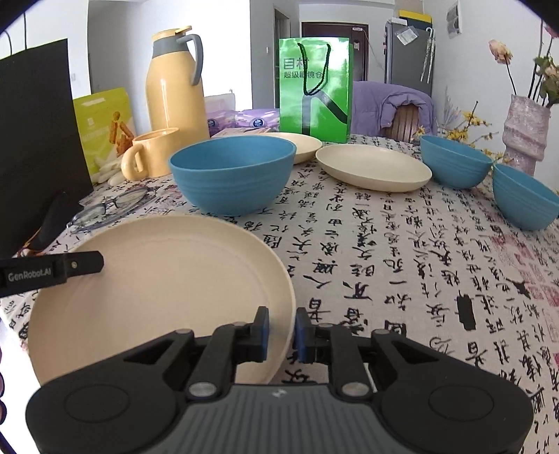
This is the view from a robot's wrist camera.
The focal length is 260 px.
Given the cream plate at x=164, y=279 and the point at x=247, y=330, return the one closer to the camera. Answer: The point at x=247, y=330
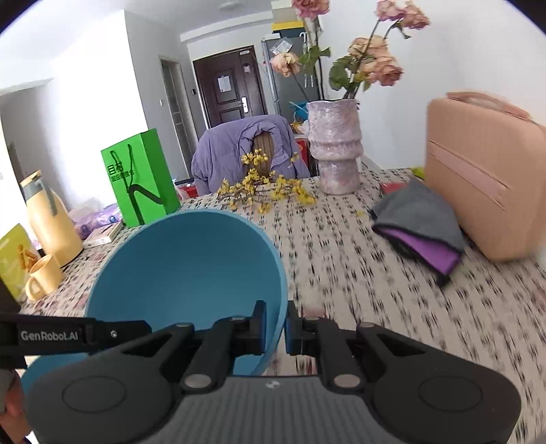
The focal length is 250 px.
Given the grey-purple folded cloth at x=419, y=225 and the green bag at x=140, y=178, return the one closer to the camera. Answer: The grey-purple folded cloth
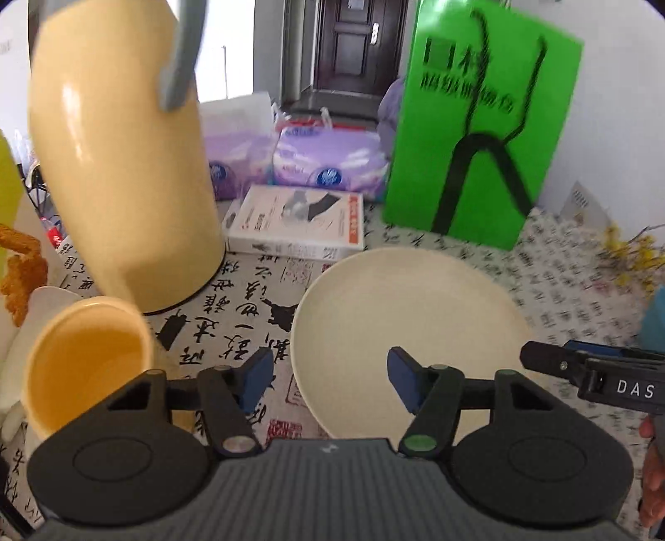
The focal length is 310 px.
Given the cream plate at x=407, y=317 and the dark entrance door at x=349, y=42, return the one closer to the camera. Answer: The cream plate
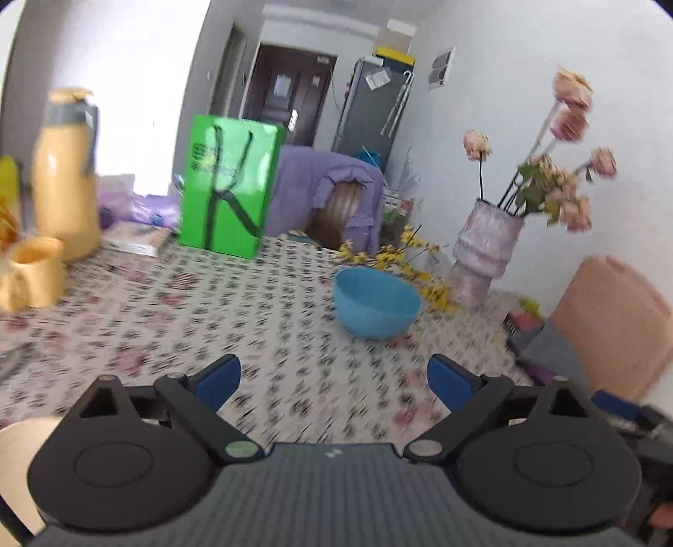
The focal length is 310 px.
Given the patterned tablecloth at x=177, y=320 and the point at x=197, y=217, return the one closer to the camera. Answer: The patterned tablecloth at x=177, y=320
